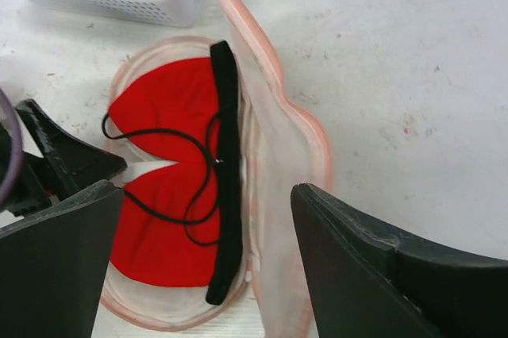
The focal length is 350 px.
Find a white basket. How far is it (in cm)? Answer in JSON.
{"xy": [170, 5], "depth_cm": 37.1}
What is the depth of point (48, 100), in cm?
48.3
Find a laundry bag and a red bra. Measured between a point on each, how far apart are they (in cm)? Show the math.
Laundry bag: at (158, 292), depth ≈ 33.3 cm
Red bra: at (177, 244), depth ≈ 34.2 cm
Difference across the image ≈ 4.8 cm
Depth difference = 34.2 - 33.3 = 0.9 cm
Total distance = sqrt(difference across the image^2 + depth difference^2) = sqrt(4.8^2 + 0.9^2) = 4.9 cm
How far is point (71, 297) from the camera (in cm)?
9.9
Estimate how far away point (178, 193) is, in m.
0.356
